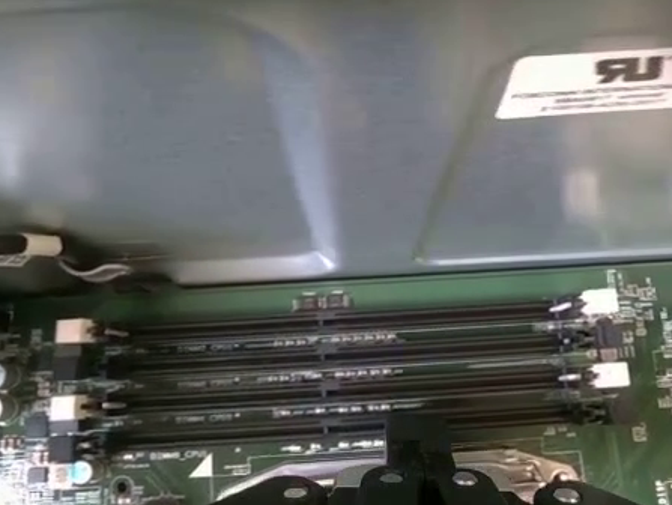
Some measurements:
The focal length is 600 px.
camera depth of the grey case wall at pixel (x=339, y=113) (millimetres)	82
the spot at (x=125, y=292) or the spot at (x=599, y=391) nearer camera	spot at (x=599, y=391)
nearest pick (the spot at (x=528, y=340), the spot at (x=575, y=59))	spot at (x=575, y=59)
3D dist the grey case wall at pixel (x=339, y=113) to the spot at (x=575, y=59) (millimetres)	31
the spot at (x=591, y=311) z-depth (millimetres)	161
